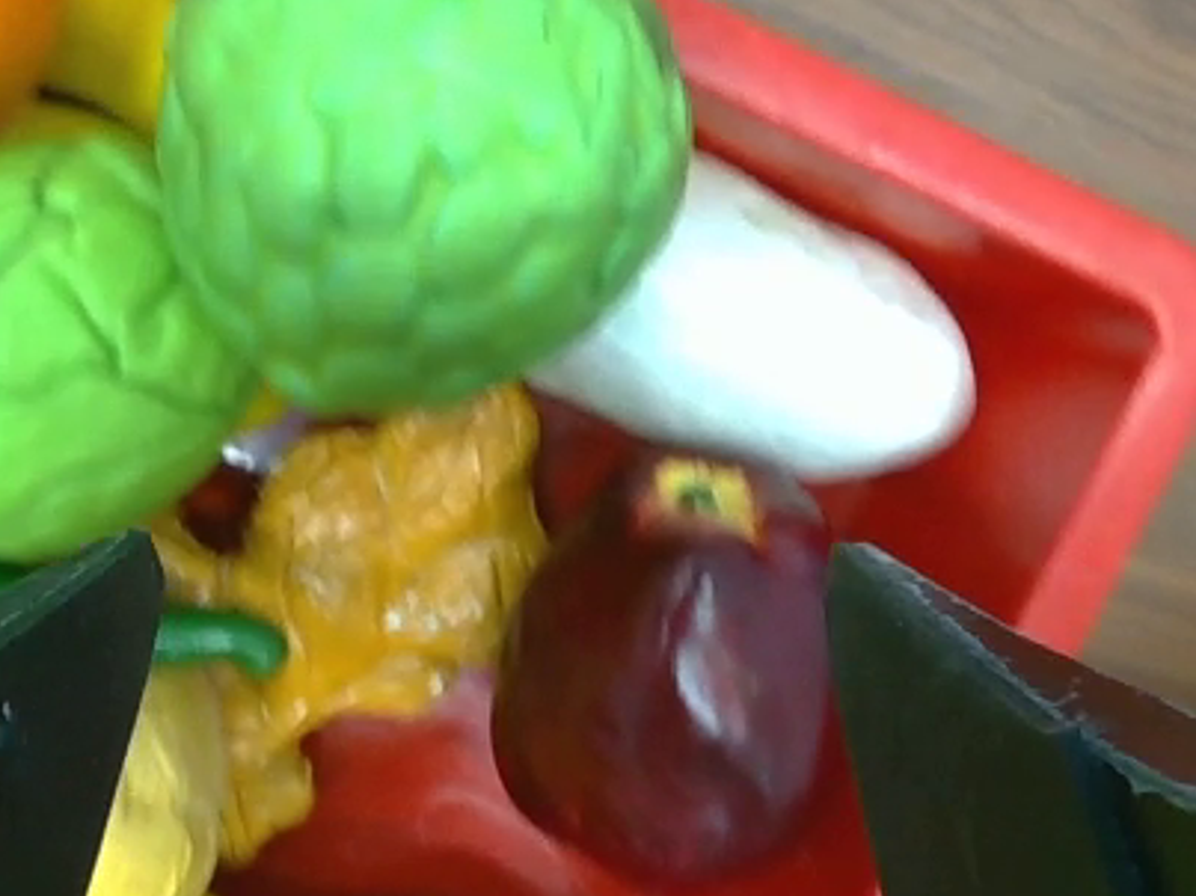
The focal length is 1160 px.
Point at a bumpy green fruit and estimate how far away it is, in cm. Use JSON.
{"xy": [422, 146], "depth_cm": 13.7}
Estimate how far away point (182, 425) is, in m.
0.177
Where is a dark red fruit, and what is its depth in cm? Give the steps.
Pixel: (660, 716)
Opposite edges: (628, 874), (711, 458)
Span in the image = √((711 − 628)² + (874 − 458)²) = 424 px
Real span ≈ 7.9 cm
Distance = focal length × real span ÷ span in the image = 1160 × 7.9 ÷ 424 = 21.6 cm
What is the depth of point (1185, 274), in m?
0.196
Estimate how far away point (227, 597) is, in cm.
24.5
